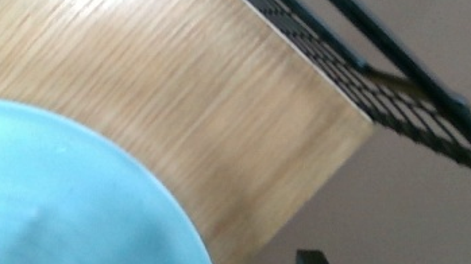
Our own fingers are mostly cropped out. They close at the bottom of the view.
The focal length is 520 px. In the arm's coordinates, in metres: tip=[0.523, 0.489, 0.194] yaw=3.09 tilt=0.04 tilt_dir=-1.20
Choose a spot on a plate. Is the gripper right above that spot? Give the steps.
Plate: pixel (4, 248)
Going straight down, the gripper lands at: (152, 230)
Offset right in the picture ~ -0.057 m
Offset up in the picture ~ -0.009 m
Picture right, in the arm's axes = (cos(yaw), sin(yaw)) = (cos(3.09), sin(3.09)) = (-0.999, 0.052)
Picture up, in the arm's axes = (-sin(yaw), cos(yaw)) = (-0.052, -0.999)
Move = offset right * picture right + offset up * picture up = -0.057 * (-0.999, 0.052) + (-0.009) * (-0.052, -0.999) = (0.057, 0.006) m
Target = tip + move = (0.523, 0.489) + (0.057, 0.006) = (0.580, 0.495) m
Distance to move = sqrt(0.057**2 + 0.006**2) = 0.057 m
Lined up (within 0.02 m)? 0.057 >= 0.02, so no
